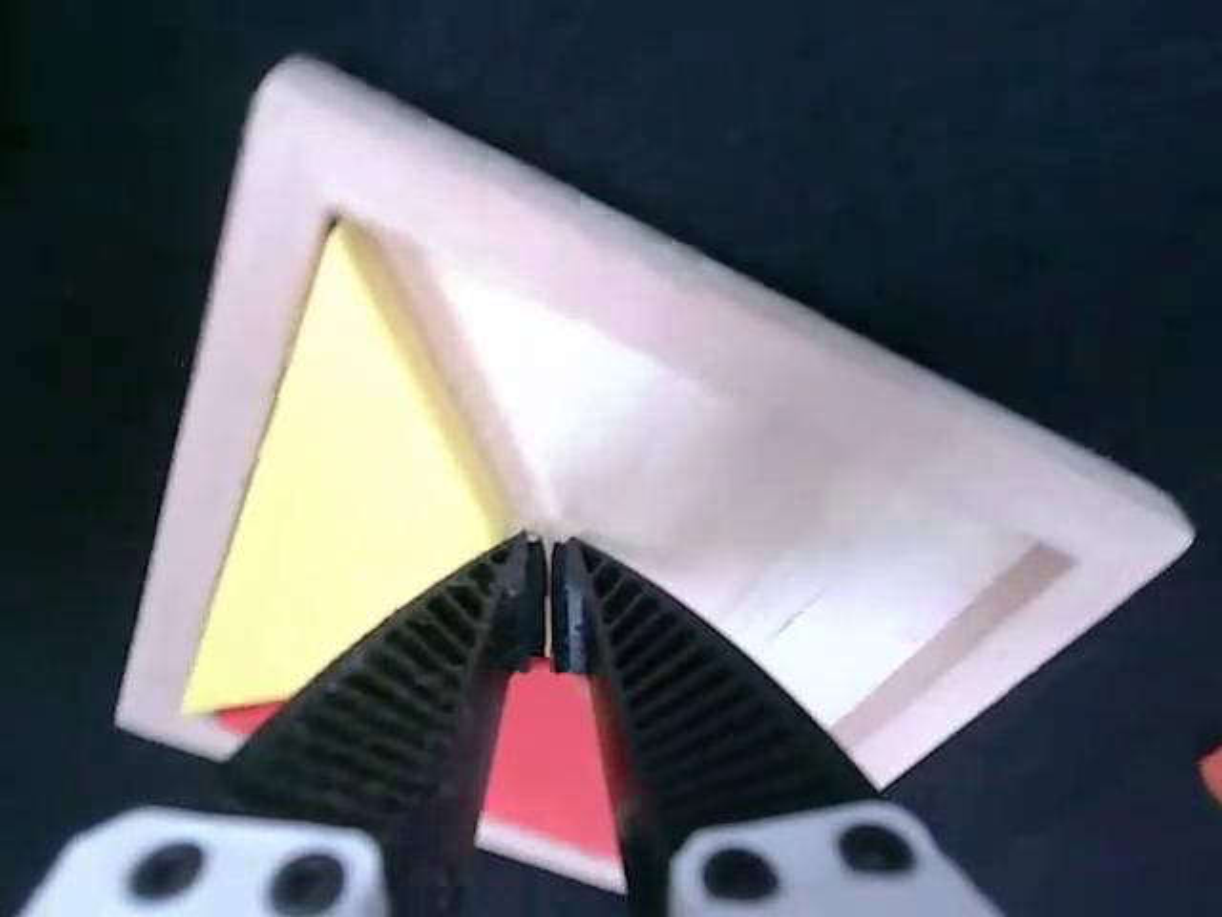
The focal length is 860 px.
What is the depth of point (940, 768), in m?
0.161
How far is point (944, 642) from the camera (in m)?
0.140
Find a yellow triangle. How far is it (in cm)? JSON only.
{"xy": [346, 488], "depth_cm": 12.4}
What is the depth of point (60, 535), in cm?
13.6
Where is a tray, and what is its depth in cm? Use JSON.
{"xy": [669, 251], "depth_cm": 10.4}
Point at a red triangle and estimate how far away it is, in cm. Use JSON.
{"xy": [545, 755], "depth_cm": 15.4}
